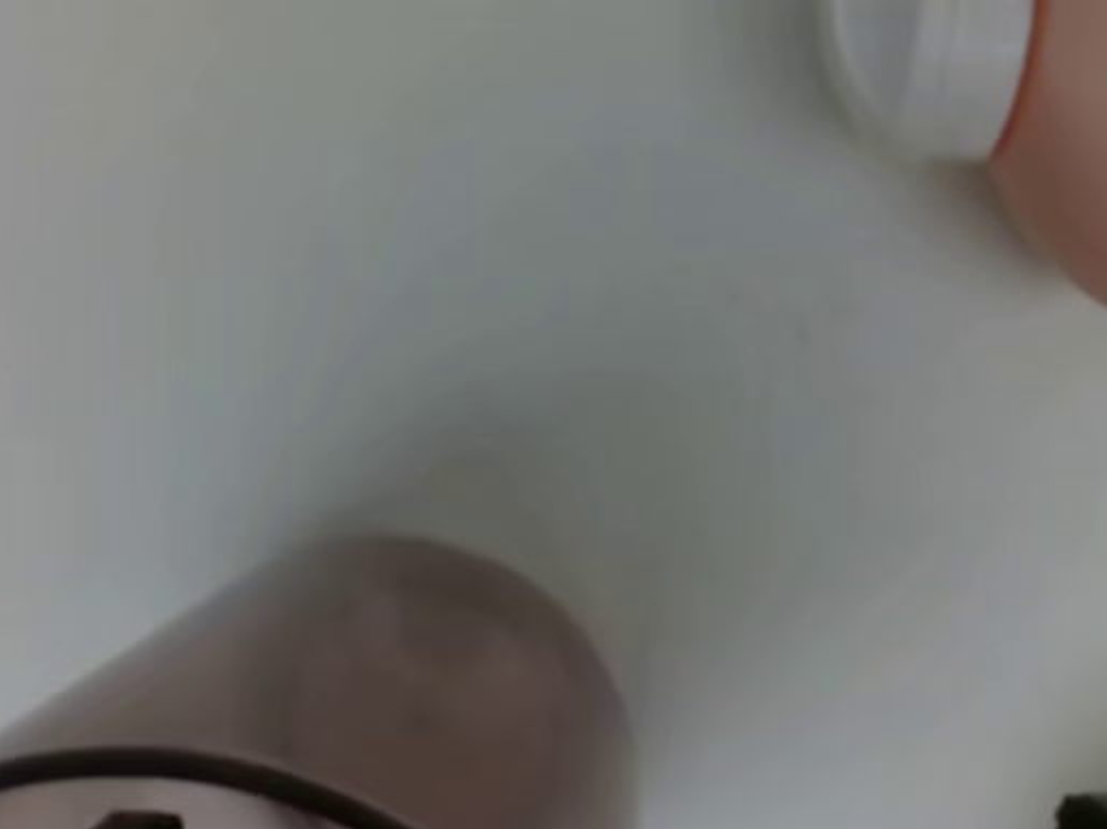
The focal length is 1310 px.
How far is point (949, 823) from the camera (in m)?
0.194
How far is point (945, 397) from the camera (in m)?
0.182
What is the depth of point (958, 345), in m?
0.180
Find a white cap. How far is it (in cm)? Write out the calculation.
Position in the image: (928, 70)
Endpoints: (835, 80), (1021, 80)
Size in pixels = 1021 - 835 = 186 px
Physical size ≈ 2.0 cm
Depth = focal length * physical size / size in pixels = 1310 * 2.0 / 186 = 14.1 cm
